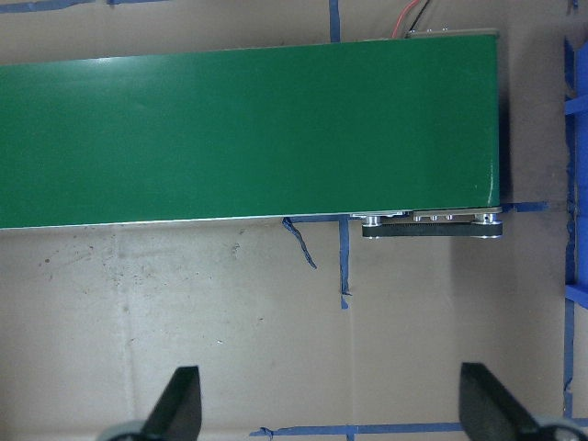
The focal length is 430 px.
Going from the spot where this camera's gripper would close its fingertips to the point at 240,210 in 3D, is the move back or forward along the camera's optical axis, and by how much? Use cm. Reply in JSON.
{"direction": "forward", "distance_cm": 23.2}

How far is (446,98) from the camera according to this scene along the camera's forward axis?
37.9cm

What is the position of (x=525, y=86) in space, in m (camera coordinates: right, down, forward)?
(0.238, -0.138, 0.440)

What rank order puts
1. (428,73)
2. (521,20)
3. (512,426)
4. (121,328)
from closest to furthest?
(512,426) → (428,73) → (521,20) → (121,328)

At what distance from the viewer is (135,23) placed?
0.452m

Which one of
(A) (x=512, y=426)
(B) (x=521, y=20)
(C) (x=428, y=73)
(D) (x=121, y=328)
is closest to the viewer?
(A) (x=512, y=426)

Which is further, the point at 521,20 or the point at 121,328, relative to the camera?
the point at 121,328

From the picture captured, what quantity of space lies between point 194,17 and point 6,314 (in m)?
0.394

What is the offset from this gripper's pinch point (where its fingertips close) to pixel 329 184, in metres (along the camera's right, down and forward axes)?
(0.019, -0.091, 0.228)

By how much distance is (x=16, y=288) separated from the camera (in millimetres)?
484

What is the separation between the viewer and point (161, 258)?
0.474 meters

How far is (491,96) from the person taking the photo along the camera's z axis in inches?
14.87

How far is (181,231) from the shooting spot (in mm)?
470

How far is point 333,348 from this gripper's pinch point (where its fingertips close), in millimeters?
327

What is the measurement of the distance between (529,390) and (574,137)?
277 millimetres

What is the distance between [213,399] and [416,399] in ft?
0.748

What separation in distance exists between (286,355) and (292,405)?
0.194 feet

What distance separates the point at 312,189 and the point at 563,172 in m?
0.272

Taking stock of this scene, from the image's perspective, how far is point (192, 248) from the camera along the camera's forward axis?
0.471 metres

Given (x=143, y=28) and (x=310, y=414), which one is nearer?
(x=143, y=28)

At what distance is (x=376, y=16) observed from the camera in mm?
441

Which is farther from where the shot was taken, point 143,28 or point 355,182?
point 143,28

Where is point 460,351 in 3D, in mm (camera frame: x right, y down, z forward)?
(181, 144, 468)

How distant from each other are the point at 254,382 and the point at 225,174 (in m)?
0.243

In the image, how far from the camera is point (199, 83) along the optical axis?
38.6 cm

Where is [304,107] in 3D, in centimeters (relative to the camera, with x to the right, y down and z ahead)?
(0.8, -10.2, 38.4)

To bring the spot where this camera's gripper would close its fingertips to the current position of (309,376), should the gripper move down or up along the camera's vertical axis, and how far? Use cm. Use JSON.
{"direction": "down", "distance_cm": 11.7}
